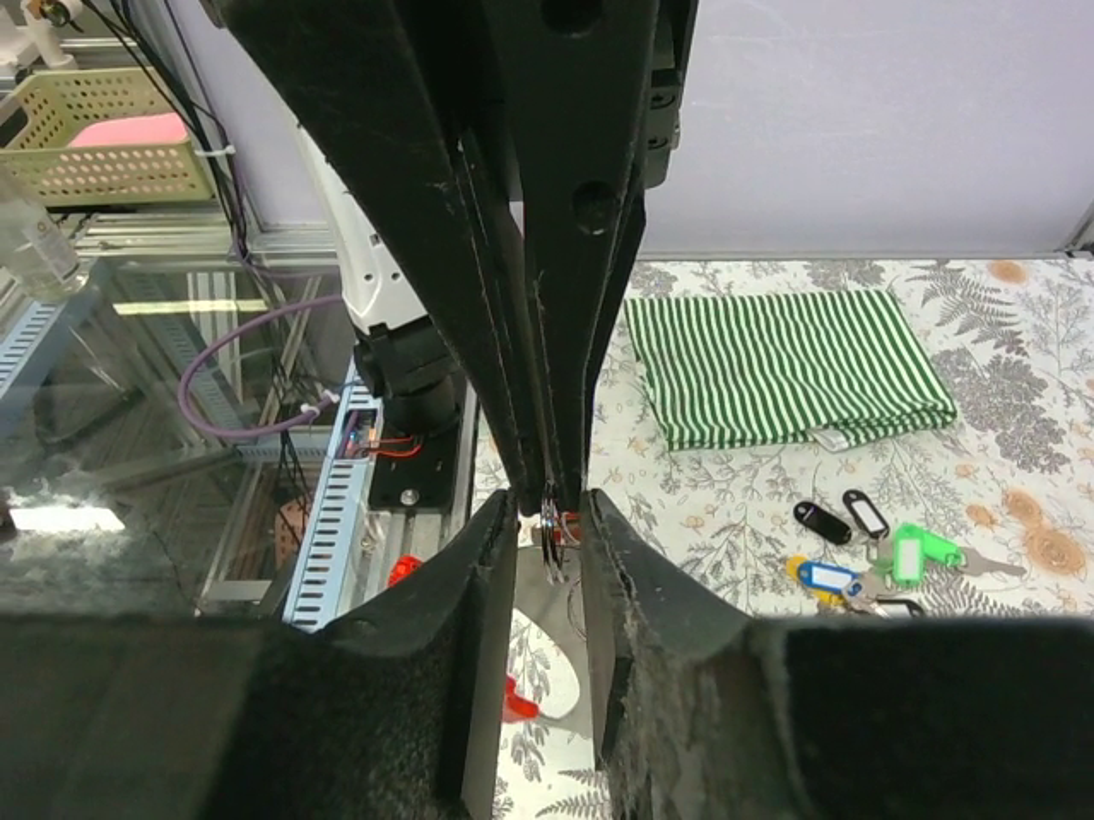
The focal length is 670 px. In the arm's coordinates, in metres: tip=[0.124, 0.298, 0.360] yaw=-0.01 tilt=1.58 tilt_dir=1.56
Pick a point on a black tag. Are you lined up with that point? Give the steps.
Black tag: pixel (811, 516)
Where the gripper would land if it went straight down: (549, 501)
Gap right in the picture ≈ 0.201 m
Gap up in the picture ≈ 0.209 m, after correcting for the viewing angle (in raw pixels, the point is below the landing spot)
Picture right, in the arm's axes = (cos(yaw), sin(yaw)) = (cos(-0.01), sin(-0.01)) = (1.000, -0.010)
Picture up, in the arm's axes = (-sin(yaw), cos(yaw)) = (0.010, 1.000)
Move = gap right × picture right + gap up × picture up = 0.201 × (1.000, -0.010) + 0.209 × (0.010, 1.000) = (0.203, 0.207) m
New position = tip + move = (0.124, 0.298) + (0.203, 0.207) = (0.327, 0.505) m
Length of the move = √(0.203² + 0.207²) = 0.290 m
Lined up (within 0.02 m)? 0.290 ≥ 0.02, so no
